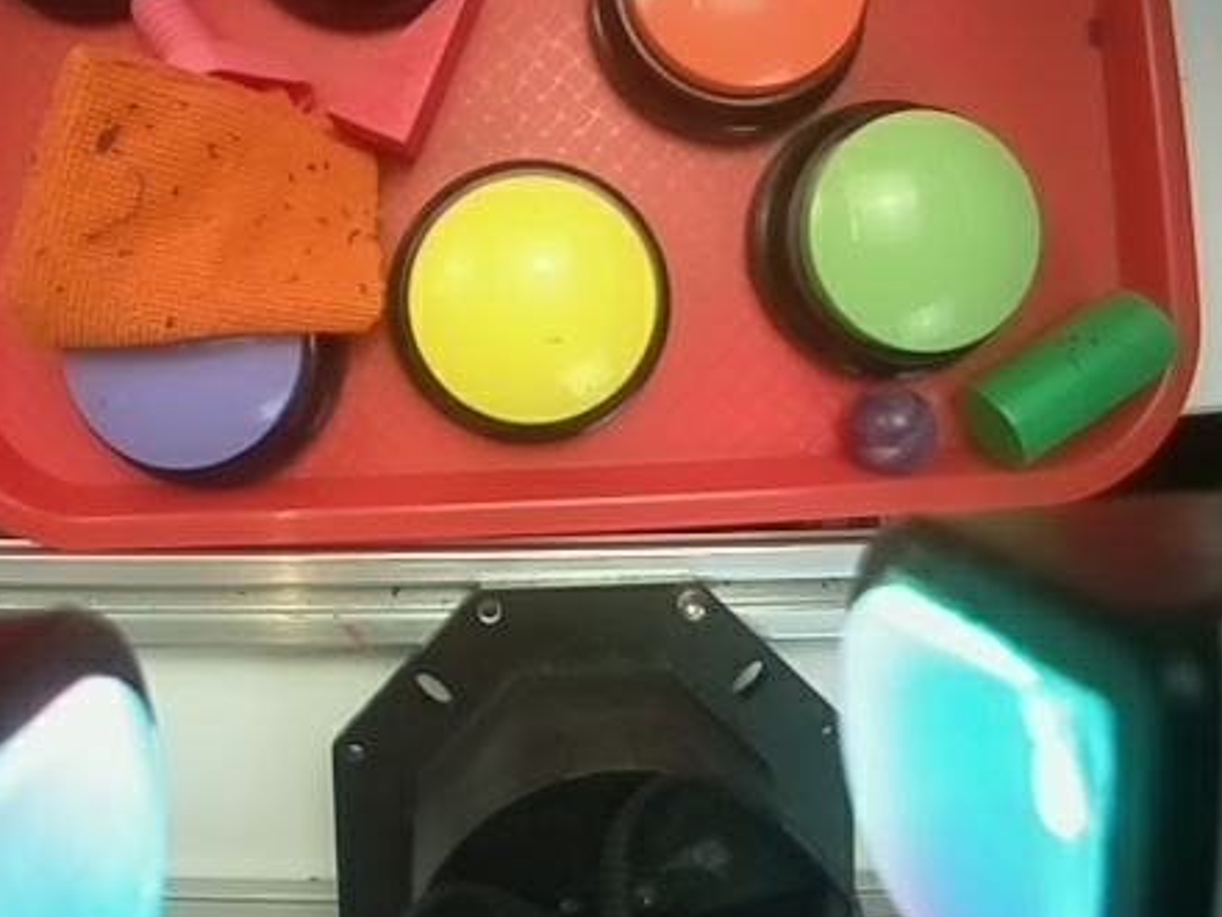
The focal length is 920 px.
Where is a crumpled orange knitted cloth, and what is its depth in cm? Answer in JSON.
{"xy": [198, 201], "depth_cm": 24.9}
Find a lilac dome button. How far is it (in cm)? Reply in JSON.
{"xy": [193, 398], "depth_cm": 27.8}
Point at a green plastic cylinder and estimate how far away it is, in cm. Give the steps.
Location: (1073, 376)
Endpoints: (975, 441), (1165, 315)
Size in the image = √((1165 − 975)² + (441 − 315)²) = 228 px
Actual size ≈ 7.1 cm
Distance = focal length × actual size / size in the image = 920 × 7.1 / 228 = 28.6 cm
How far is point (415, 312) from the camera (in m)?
0.279
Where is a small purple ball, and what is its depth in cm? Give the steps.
Location: (890, 426)
Endpoints: (848, 430), (937, 430)
Size in the image = 937 − 848 = 89 px
Actual size ≈ 2.8 cm
Distance = focal length × actual size / size in the image = 920 × 2.8 / 89 = 28.9 cm
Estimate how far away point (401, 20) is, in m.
0.307
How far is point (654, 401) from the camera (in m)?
0.302
